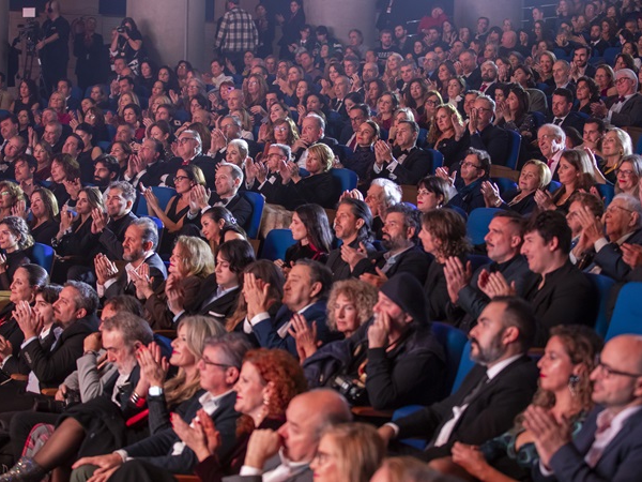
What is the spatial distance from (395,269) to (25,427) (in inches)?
68.8

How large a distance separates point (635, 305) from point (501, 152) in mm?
3500

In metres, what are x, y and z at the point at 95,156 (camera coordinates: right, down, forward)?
(-1.86, -0.70, 9.04)

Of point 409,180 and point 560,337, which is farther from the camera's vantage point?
point 409,180

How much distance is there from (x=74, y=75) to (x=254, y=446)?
1182cm

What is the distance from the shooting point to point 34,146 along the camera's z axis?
908 cm

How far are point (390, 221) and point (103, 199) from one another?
2.73m

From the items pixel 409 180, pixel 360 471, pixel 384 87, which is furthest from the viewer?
pixel 384 87

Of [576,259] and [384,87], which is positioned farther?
[384,87]

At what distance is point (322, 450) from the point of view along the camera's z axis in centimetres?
267

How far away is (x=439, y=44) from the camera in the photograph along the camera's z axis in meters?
12.5

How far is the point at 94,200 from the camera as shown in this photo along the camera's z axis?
6995 millimetres

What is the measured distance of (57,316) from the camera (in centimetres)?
527

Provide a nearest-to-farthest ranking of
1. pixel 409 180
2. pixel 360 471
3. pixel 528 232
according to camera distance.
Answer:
pixel 360 471 < pixel 528 232 < pixel 409 180

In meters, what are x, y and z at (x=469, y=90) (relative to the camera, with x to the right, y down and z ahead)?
(1.27, -1.29, 9.36)

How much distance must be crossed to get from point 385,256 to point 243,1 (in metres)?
11.0

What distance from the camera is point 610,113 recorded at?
796 cm

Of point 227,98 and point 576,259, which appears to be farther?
point 227,98

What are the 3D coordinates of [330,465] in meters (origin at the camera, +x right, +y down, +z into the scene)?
(0.02, 0.54, 2.63)

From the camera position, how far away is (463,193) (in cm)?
628

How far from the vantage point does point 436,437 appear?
11.5ft

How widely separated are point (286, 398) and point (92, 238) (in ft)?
11.8

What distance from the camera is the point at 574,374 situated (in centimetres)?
316
